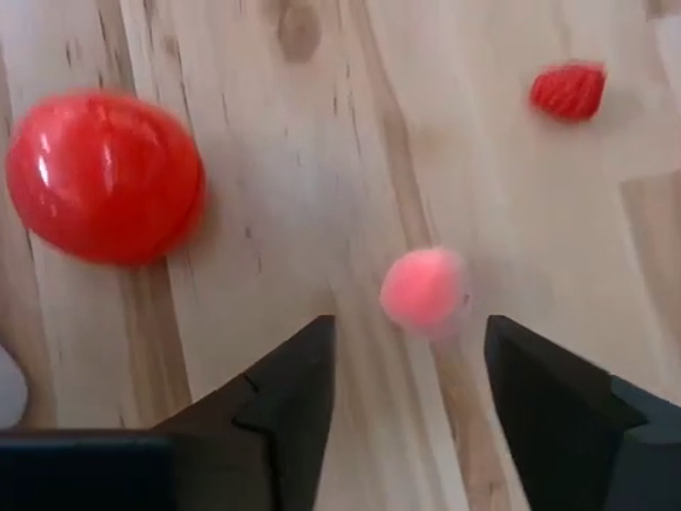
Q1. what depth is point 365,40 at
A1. roughly 18.6 cm

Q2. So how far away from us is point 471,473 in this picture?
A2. roughly 16.3 cm

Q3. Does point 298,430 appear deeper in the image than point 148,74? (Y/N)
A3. N

